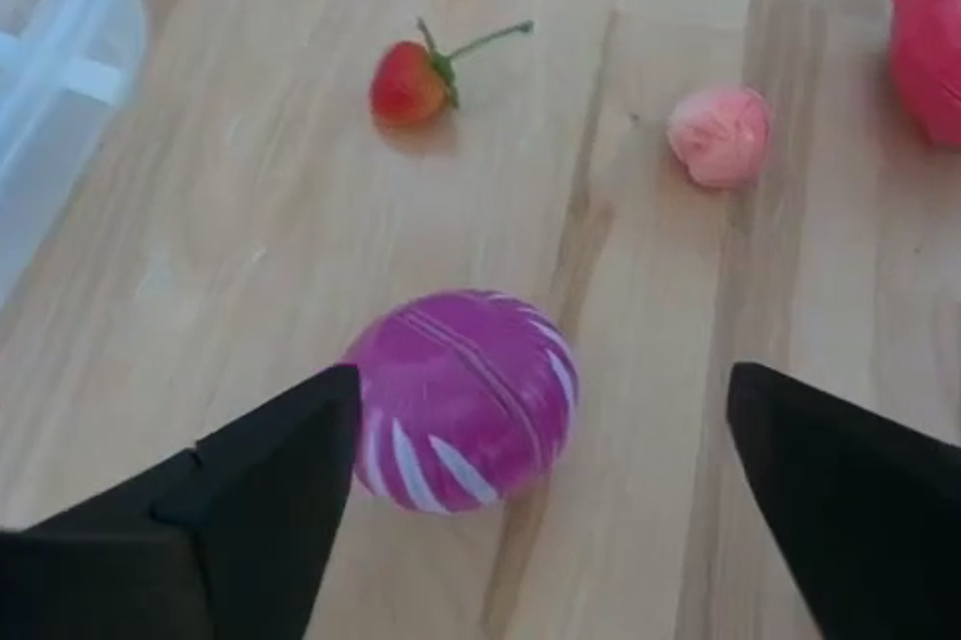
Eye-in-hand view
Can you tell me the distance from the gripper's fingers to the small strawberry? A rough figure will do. 11 centimetres.
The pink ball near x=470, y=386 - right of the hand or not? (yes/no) No.
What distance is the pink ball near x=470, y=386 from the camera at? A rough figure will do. 13 centimetres.
